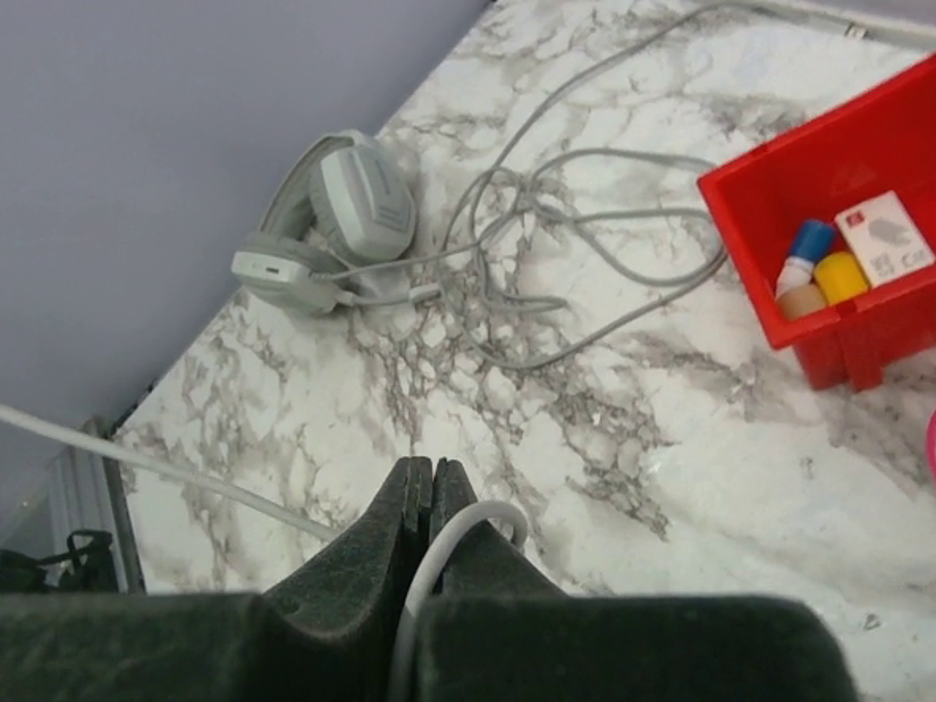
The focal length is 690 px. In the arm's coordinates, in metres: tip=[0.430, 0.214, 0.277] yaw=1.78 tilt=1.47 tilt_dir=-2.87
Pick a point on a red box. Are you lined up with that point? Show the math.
Red box: at (892, 336)
Spot straight below the gripper: (732, 667)
Gap right in the picture ≈ 0.114 m
Gap up in the picture ≈ 0.130 m
Picture right, in the arm's axes = (cos(yaw), sin(yaw)) = (cos(1.78), sin(1.78)) = (-0.208, 0.978)
Picture up, in the arm's axes = (-sin(yaw), cos(yaw)) = (-0.978, -0.208)
Move = gap right * picture right + gap up * picture up = 0.114 * (-0.208, 0.978) + 0.130 * (-0.978, -0.208) = (-0.151, 0.084) m
New position = tip + move = (0.430, 0.214) + (-0.151, 0.084) = (0.279, 0.298) m
Distance to move = sqrt((-0.151)^2 + 0.084^2) = 0.173 m
Lined up (within 0.02 m)? 0.173 >= 0.02, so no
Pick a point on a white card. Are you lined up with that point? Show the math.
White card: at (886, 238)
Spot straight below the gripper: (732, 667)
Gap right in the picture ≈ 0.130 m
Gap up in the picture ≈ 0.199 m
Picture right, in the arm's axes = (cos(yaw), sin(yaw)) = (cos(1.78), sin(1.78)) = (-0.208, 0.978)
Picture up, in the arm's axes = (-sin(yaw), cos(yaw)) = (-0.978, -0.208)
Move = gap right * picture right + gap up * picture up = 0.130 * (-0.208, 0.978) + 0.199 * (-0.978, -0.208) = (-0.222, 0.086) m
New position = tip + move = (0.430, 0.214) + (-0.222, 0.086) = (0.208, 0.300) m
Distance to move = sqrt((-0.222)^2 + 0.086^2) = 0.238 m
Lined up (within 0.02 m)? 0.238 >= 0.02, so no
